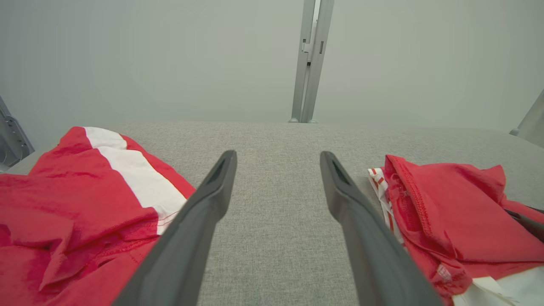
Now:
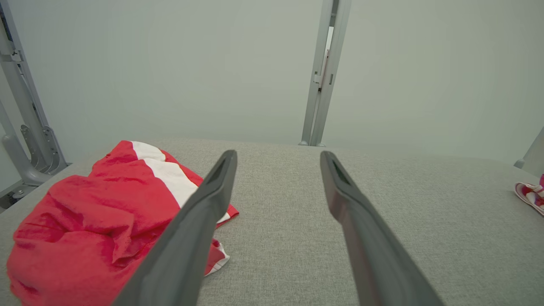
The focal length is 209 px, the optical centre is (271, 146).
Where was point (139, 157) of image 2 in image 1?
[94, 146]
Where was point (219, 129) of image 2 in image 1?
[201, 109]
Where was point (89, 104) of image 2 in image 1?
[52, 88]
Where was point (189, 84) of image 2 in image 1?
[162, 59]
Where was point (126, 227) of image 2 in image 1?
[60, 240]
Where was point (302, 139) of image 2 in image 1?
[292, 116]
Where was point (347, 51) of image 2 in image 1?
[338, 14]
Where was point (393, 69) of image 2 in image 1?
[389, 33]
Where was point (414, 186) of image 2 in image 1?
[417, 162]
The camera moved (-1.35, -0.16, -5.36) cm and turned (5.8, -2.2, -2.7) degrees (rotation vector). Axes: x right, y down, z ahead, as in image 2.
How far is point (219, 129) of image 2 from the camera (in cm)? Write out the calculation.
In image 1: (201, 109)
Lens distortion: small
Corrected for the turn = (201, 109) rotated by (-5.8, 2.2, 2.7) degrees = (212, 128)
Disparity in x = 212 - 219 = -7 px, too small to triangulate
Depth ~ 79.7 cm
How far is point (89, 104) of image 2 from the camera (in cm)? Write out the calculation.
In image 1: (52, 88)
Lens distortion: too large to triangulate
Depth ~ 73.7 cm
